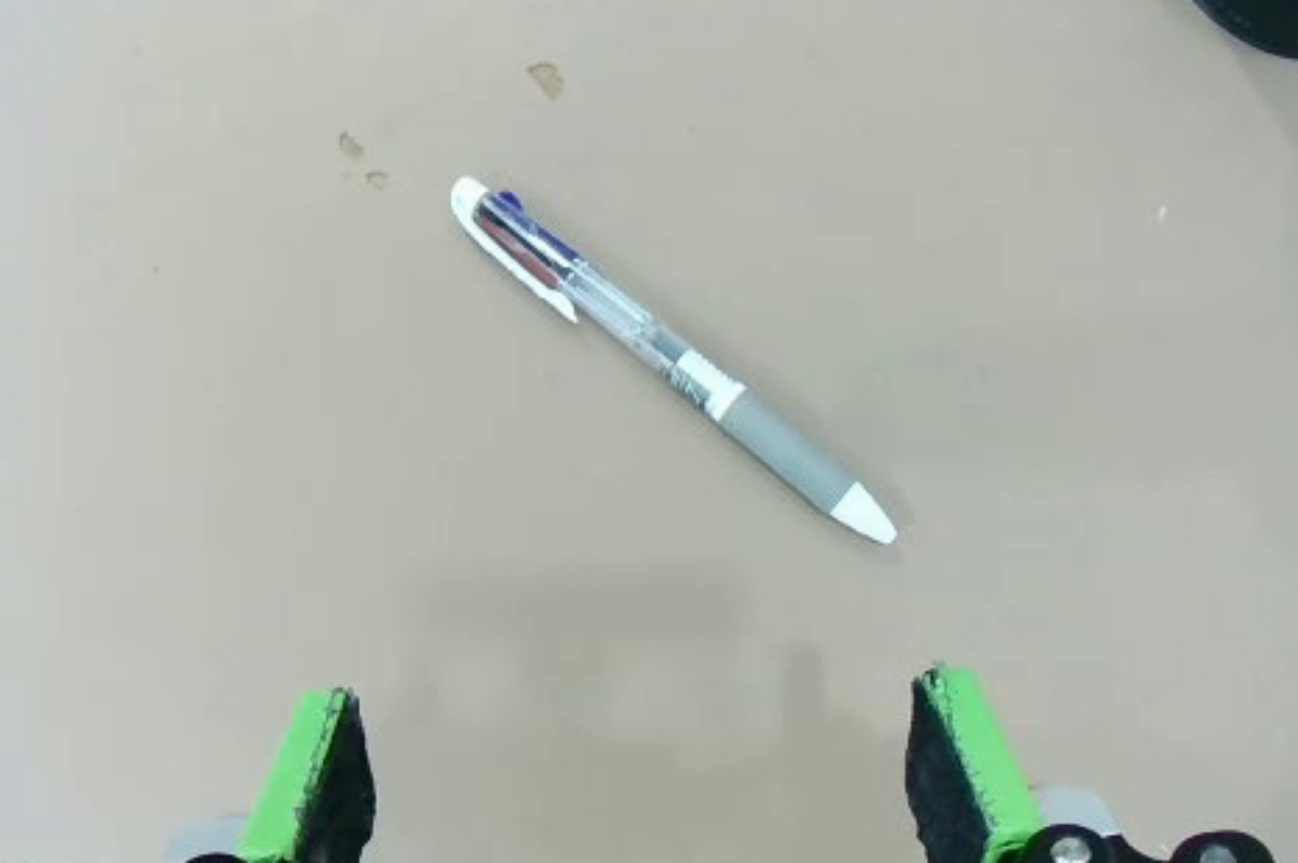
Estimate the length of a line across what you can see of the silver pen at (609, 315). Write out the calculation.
Actual size ~ 14.2 cm
Edge pixels: (453, 187), (885, 542)
Size in the image = sqrt((885 - 453)**2 + (542 - 187)**2) = 559 px
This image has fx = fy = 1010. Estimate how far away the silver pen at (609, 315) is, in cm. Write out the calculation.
Depth = focal length * actual size / size in the image = 1010 * 14.2 / 559 = 25.7 cm
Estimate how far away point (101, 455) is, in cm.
27.1
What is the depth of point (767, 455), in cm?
23.8
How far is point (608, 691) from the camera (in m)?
0.244
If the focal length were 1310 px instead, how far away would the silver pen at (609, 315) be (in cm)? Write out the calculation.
Depth = focal length * actual size / size in the image = 1310 * 14.2 / 559 = 33.3 cm
